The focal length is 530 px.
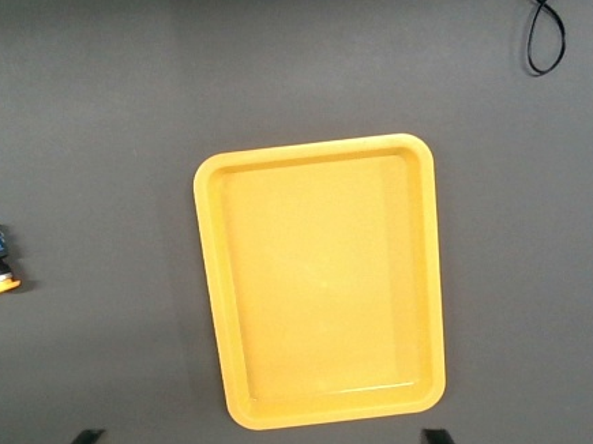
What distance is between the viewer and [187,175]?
0.61m

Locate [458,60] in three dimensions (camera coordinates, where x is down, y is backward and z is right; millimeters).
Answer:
(-178, -600, 180)

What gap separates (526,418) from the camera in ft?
2.19

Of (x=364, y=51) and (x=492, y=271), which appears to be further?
(x=492, y=271)

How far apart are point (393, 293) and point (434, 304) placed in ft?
0.16

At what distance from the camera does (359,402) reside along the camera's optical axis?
64.6cm

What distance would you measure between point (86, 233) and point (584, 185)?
58.8 cm

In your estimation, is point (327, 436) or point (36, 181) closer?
point (36, 181)

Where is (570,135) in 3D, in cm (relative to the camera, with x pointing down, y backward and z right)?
(-9.9, -61.5, 31.5)

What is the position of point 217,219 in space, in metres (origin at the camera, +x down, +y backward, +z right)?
(-0.002, -0.605, -0.090)

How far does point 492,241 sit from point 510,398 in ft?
0.68

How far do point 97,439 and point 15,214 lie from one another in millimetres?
552

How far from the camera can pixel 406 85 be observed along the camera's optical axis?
60.3 cm

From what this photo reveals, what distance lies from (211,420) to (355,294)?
0.24 m

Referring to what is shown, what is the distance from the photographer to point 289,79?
60.0cm

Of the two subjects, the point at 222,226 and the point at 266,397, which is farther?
the point at 266,397

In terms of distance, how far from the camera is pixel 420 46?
598 mm

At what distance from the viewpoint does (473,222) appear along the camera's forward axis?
0.63m

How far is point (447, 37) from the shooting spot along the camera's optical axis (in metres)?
0.60

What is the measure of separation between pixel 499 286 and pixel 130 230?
17.67 inches

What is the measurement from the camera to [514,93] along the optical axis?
1.991ft
